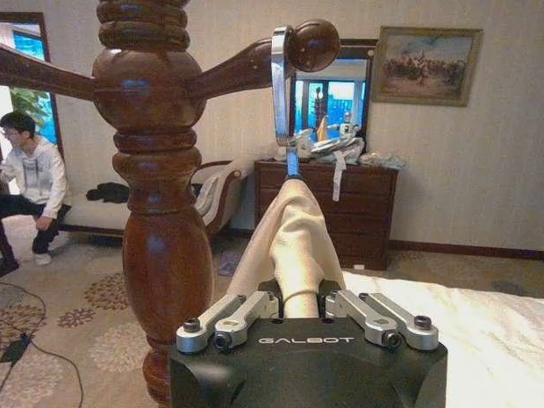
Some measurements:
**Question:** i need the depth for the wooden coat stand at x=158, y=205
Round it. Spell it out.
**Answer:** Twenty-nine centimetres.

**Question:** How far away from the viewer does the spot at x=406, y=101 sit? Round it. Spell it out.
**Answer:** Three hundred eight centimetres.

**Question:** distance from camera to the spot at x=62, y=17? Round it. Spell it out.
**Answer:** Three hundred thirty-two centimetres.

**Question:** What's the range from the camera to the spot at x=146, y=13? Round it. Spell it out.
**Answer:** Twenty-five centimetres.

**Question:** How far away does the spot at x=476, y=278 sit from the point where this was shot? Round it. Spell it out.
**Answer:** Two hundred ninety centimetres.

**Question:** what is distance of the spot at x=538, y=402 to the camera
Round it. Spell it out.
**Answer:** Eighty-nine centimetres.

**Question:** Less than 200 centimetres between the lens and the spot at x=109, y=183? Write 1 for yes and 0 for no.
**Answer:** 0

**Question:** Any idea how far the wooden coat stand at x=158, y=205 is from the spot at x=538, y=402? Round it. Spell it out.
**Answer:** One hundred thirteen centimetres.

